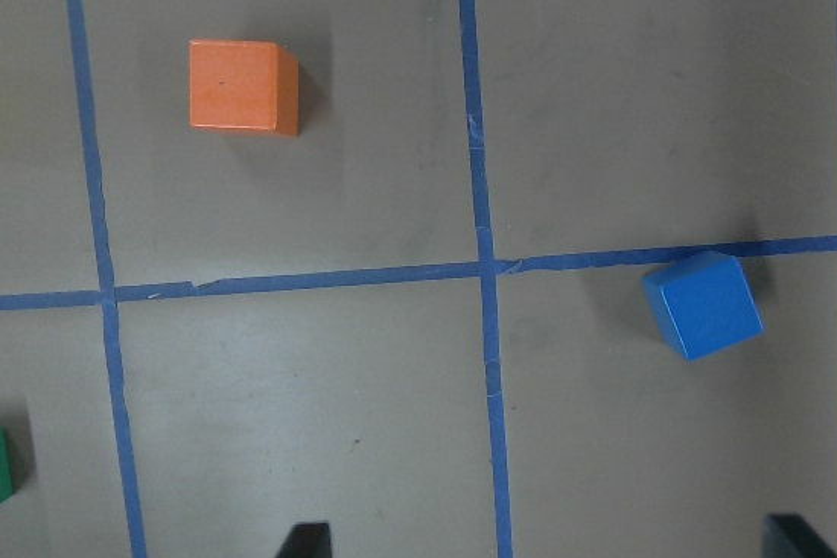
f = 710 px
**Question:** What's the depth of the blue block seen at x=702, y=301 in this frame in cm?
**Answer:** 41.1

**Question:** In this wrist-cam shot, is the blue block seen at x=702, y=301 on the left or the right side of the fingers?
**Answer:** right

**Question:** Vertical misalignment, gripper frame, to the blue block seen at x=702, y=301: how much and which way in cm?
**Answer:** 1.7 up

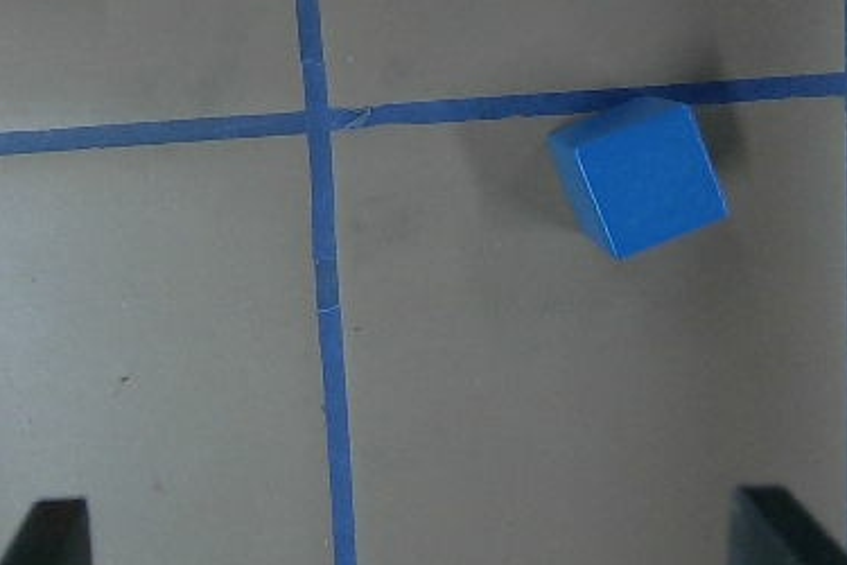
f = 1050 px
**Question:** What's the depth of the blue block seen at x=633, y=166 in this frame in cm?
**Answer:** 41.1

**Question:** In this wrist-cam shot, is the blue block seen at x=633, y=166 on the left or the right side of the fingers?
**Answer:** right

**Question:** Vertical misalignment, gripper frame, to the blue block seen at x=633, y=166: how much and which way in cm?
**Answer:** 1.9 up

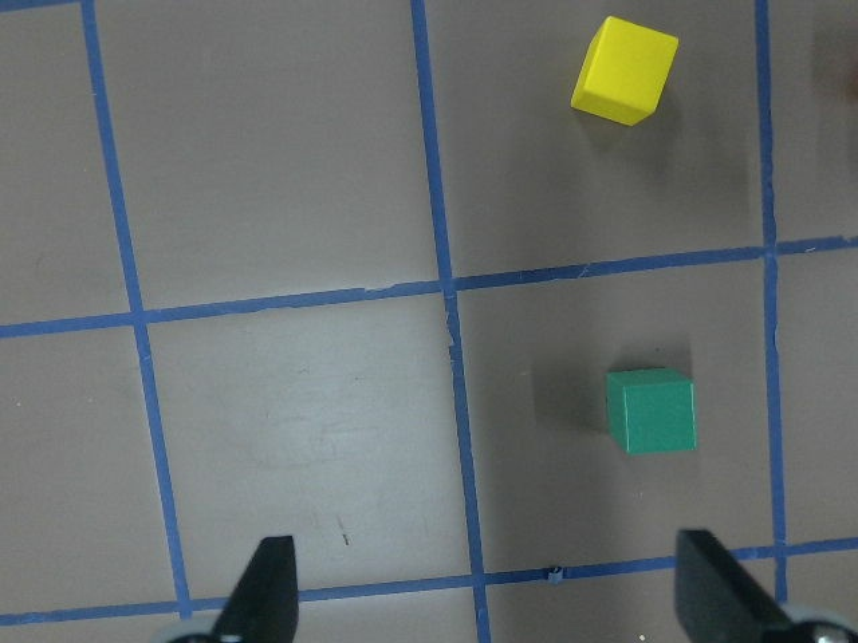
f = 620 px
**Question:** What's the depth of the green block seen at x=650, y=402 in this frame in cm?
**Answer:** 42.3

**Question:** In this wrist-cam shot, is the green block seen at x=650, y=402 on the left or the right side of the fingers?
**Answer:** right

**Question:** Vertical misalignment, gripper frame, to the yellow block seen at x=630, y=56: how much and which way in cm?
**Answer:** 20.1 up

